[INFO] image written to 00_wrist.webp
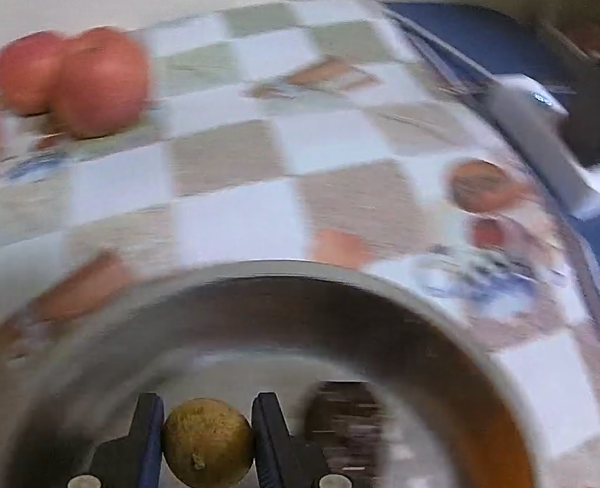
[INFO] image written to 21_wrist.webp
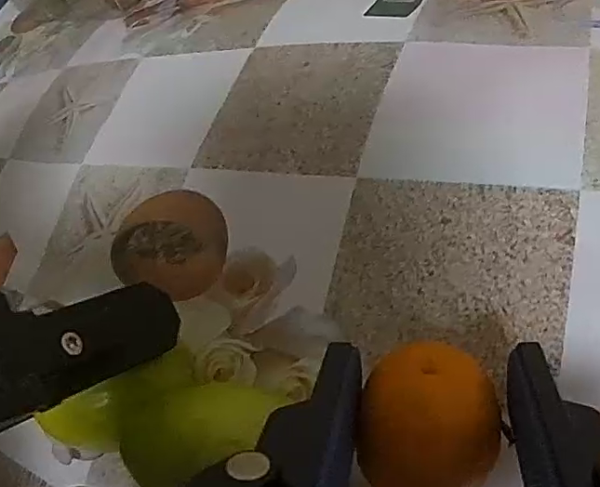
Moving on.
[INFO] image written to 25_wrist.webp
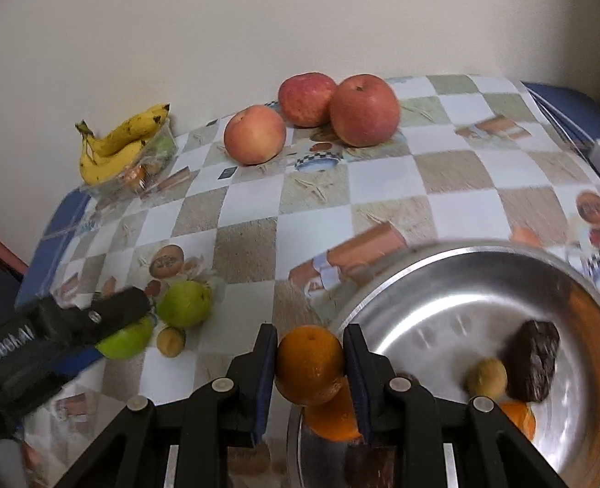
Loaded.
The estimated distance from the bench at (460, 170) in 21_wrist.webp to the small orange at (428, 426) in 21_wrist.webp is 9 cm.
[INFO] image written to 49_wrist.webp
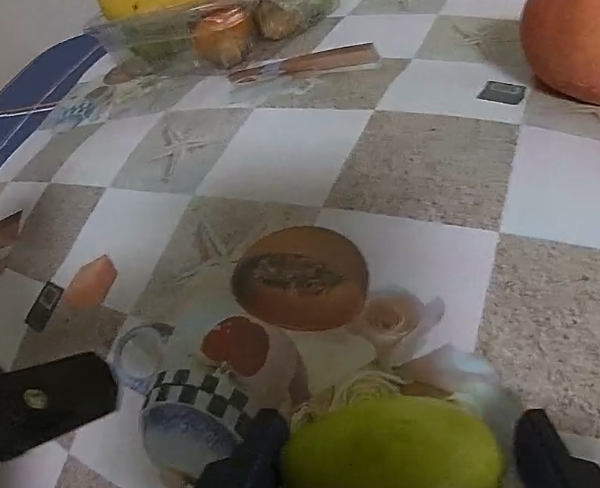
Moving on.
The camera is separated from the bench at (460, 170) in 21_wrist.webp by 16 cm.
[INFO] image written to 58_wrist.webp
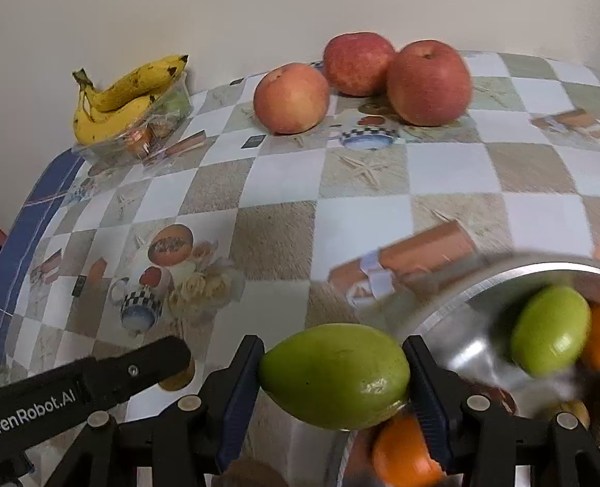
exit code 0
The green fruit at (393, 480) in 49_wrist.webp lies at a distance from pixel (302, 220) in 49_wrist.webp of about 11 cm.
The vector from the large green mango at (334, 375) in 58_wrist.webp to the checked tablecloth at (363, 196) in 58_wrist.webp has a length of 16 cm.
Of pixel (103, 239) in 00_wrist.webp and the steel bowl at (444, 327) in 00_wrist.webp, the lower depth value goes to the steel bowl at (444, 327) in 00_wrist.webp.
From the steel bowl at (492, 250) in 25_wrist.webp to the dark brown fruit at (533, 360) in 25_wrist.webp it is 8 cm.
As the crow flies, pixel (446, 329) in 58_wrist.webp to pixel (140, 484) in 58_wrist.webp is 23 cm.
